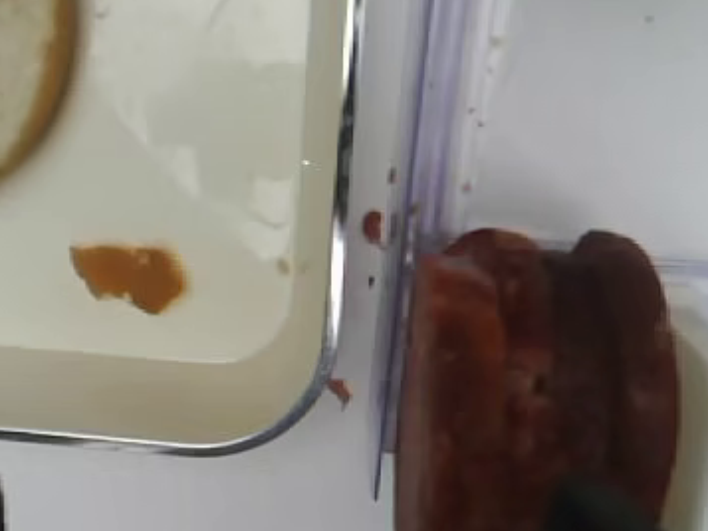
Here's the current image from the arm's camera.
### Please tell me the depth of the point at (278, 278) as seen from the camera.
About 21.3 cm.

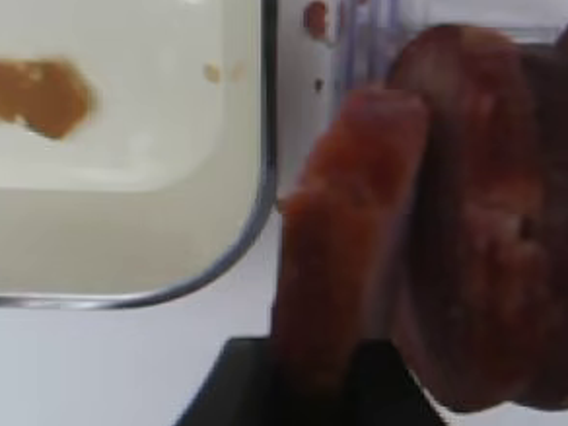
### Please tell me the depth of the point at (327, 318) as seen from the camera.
About 10.2 cm.

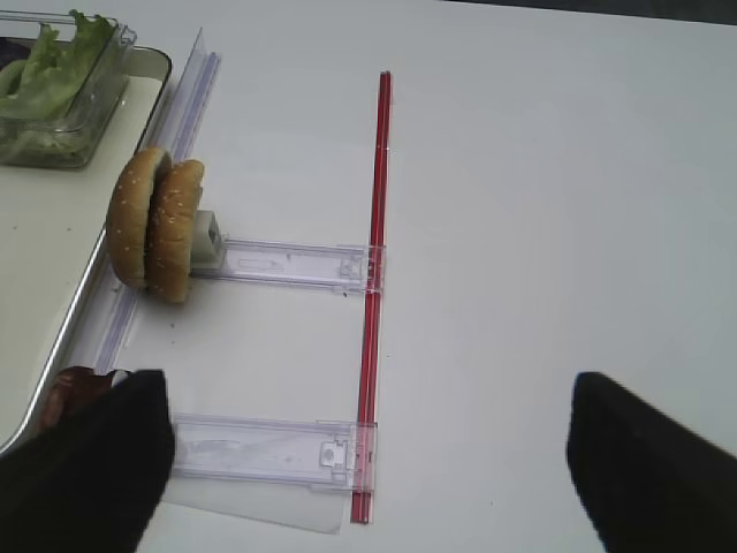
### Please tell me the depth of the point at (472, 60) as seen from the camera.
About 55.6 cm.

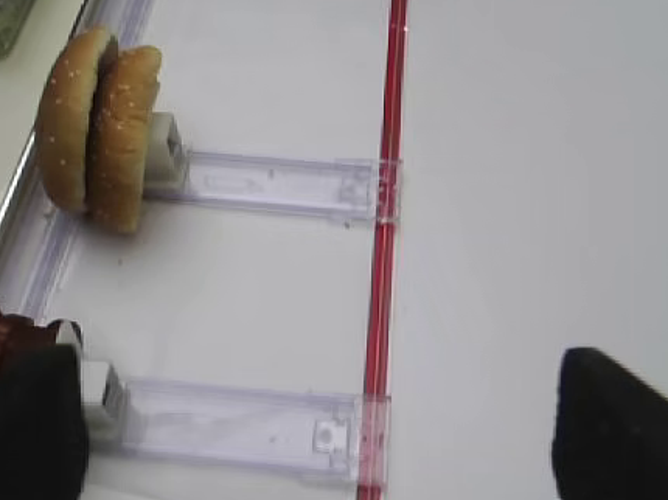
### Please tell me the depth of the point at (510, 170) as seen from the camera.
About 41.1 cm.

